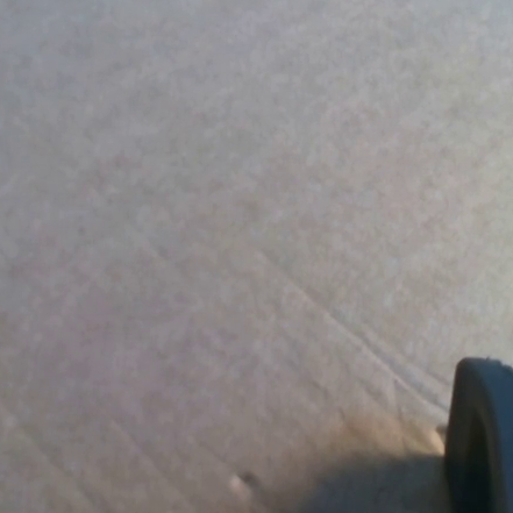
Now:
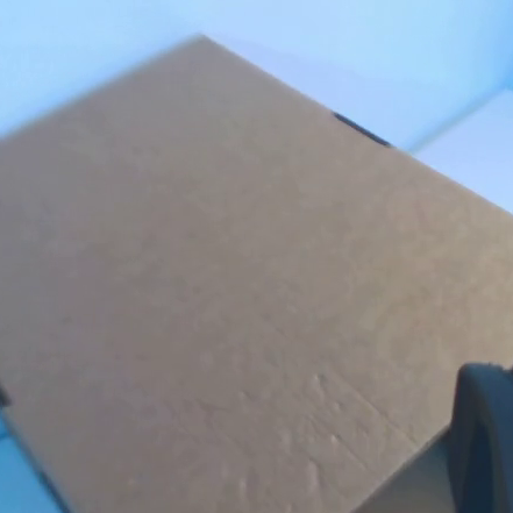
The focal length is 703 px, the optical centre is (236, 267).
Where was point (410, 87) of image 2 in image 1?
out of view
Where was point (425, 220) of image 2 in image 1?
out of view
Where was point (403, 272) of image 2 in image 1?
out of view
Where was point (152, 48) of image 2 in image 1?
out of view
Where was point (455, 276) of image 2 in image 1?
out of view
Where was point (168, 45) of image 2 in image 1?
out of view
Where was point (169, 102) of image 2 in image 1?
out of view
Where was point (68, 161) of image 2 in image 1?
out of view
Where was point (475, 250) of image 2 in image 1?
out of view
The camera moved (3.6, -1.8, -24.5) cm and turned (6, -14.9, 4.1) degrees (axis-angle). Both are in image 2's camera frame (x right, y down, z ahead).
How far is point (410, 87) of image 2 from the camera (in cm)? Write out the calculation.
Match in image 1: out of view, so can't triangulate
Depth: about 64.2 cm
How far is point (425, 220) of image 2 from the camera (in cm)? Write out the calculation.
Match in image 1: out of view, so can't triangulate
Depth: about 35.7 cm
